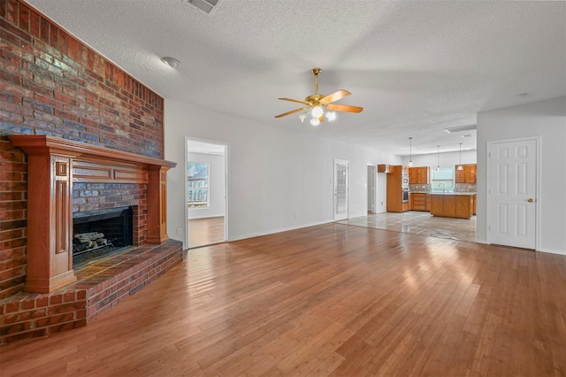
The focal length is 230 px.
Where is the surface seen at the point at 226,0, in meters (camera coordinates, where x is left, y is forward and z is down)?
(0.45, 1.90, -1.52)

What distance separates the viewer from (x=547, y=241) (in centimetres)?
414

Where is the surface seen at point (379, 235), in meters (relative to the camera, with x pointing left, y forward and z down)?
(-2.29, 5.55, 1.12)

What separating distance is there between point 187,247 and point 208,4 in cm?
381

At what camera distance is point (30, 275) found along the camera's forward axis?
2004 millimetres

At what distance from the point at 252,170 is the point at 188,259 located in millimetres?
2406

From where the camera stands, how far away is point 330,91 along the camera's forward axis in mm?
3682

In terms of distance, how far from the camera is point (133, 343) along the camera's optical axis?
5.89 feet

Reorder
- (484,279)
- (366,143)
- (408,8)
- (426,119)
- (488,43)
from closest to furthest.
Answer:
(408,8), (488,43), (484,279), (426,119), (366,143)

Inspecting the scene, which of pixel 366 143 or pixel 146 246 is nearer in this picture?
pixel 146 246

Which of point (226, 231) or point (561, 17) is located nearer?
point (561, 17)

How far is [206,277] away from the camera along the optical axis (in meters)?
3.09

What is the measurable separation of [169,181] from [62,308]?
2.49 m

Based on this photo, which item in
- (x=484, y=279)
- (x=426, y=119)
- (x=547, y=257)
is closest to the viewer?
(x=484, y=279)

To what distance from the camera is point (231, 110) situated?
4676 mm

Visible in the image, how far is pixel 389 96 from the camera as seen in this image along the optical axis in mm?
3938

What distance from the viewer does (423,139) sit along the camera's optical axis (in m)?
7.60

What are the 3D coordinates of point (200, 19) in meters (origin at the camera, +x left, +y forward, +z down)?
(0.74, 2.11, -1.52)

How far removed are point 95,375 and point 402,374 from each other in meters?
1.95

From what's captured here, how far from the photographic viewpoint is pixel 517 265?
3.50 metres

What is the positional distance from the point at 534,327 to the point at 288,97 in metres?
3.90

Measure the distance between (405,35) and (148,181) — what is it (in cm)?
375
